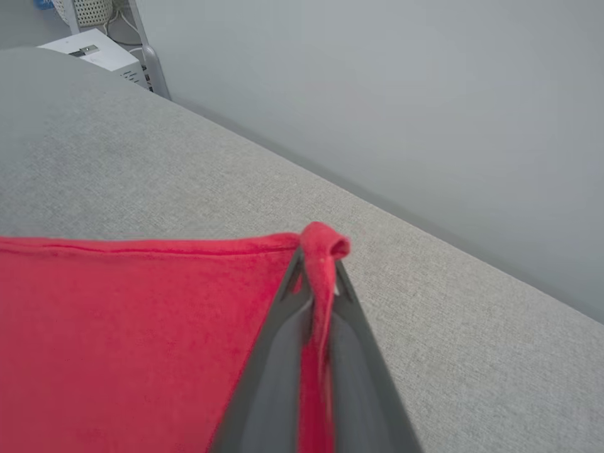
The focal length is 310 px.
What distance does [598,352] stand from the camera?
0.849 ft

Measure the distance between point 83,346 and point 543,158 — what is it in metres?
0.473

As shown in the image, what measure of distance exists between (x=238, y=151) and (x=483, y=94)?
28.2 centimetres

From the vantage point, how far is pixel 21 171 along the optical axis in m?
0.295

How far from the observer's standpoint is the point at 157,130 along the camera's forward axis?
1.163 feet

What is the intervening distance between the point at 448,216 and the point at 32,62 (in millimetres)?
655

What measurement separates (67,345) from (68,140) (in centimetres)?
22.9

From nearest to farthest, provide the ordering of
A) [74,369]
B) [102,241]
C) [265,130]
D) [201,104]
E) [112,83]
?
[74,369], [102,241], [112,83], [265,130], [201,104]

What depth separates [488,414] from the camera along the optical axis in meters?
0.215

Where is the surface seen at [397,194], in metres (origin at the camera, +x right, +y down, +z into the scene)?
(0.159, -0.054, 0.520)

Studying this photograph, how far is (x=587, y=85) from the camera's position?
27.7 centimetres

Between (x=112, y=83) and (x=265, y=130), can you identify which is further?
(x=265, y=130)

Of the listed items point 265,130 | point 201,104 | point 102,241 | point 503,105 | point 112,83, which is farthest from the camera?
point 201,104

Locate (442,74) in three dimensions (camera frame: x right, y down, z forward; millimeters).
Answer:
(162, -175, 352)

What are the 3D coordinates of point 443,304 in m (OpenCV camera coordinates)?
(0.121, 0.068, 0.265)

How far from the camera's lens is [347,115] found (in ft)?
1.563

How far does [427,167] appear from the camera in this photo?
0.449 meters

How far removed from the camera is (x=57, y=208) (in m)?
0.274

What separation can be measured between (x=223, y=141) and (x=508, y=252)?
435 millimetres

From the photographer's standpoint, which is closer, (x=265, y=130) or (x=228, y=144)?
(x=228, y=144)

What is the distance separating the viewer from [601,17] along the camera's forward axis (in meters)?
0.241
